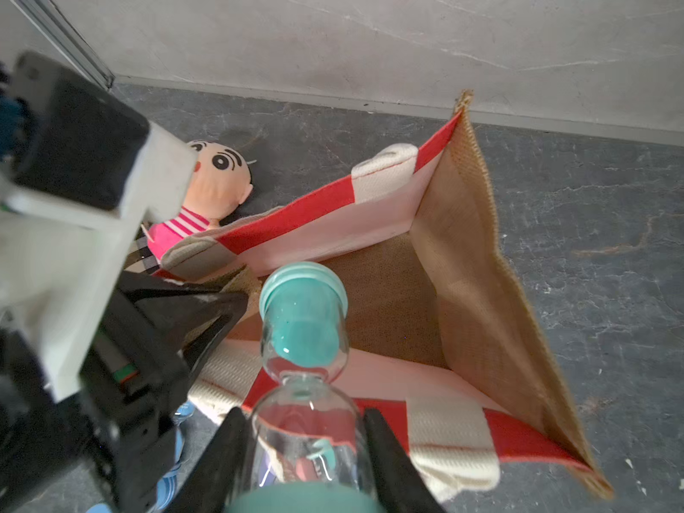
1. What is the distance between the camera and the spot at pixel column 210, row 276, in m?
0.186 m, roughly.
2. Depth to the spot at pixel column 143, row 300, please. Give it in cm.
That's 12.8 cm.
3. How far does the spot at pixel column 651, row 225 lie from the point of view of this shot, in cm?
I'd say 41.6 cm.
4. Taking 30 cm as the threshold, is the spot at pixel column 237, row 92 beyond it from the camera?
yes
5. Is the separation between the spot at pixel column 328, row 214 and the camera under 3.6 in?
no
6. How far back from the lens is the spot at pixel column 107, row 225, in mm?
The camera is 72 mm from the spot at pixel column 107, row 225.
